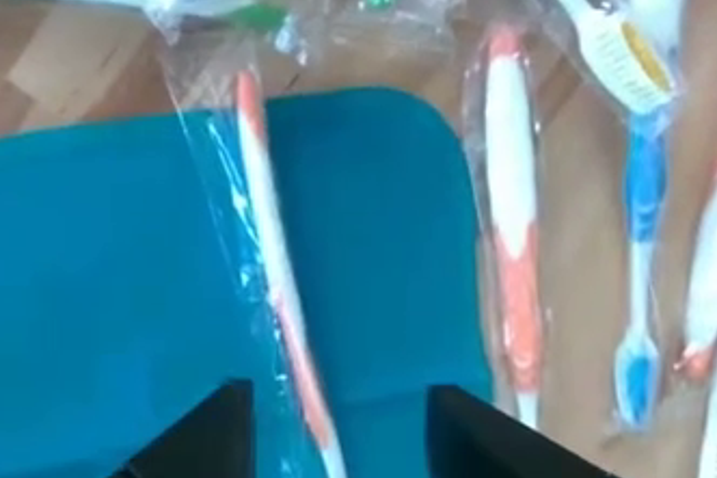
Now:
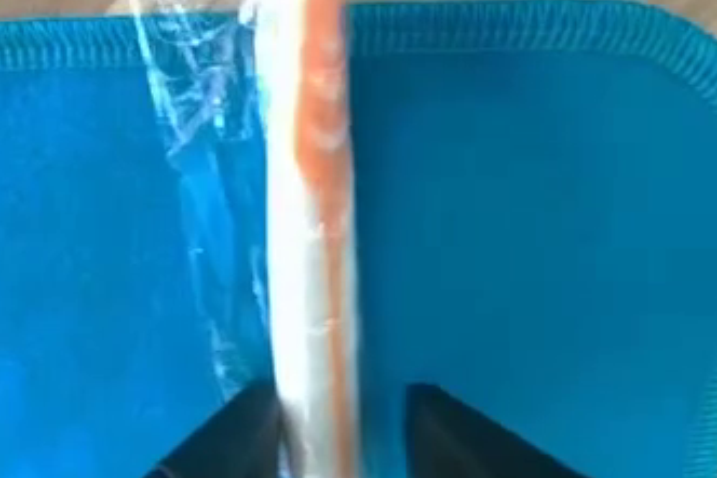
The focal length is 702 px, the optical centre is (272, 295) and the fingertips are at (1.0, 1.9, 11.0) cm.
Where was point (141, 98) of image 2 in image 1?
[184, 147]
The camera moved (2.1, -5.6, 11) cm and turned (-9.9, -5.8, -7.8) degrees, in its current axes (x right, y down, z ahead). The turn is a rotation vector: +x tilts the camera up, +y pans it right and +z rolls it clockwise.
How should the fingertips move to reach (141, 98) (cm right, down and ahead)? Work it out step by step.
In image 1: (184, 147)
Lens distortion: small
Corrected for the turn = (184, 147) rotated by (9.9, 5.8, 7.8) degrees = (283, 9)
Parallax in x = 283 − 141 = 142 px
Pixels from centre = 283 − 272 = 11 px
Depth = (focal length × move right − pixels from centre × move ahead) ÷ parallax = (702 × 2.1 − 11 × 11) ÷ 142 = (1474.2 − 121) ÷ 142 = 1353.2 ÷ 142 = 9.5 cm
Right of the camera = (x − centre x) × depth ÷ focal length = (141 − 272) × 9.5 ÷ 702 = -1.8 cm
Down from the camera = (y − centre y) × depth ÷ focal length = (98 − 295) × 9.5 ÷ 702 = -2.7 cm
Offset = (right, down, depth) − fingertips = (-1.8, -2.7, 9.5) − (1.0, 1.9, 11.0) = (-2.8, -4.6, -1.5) cm
Between the fingers? no
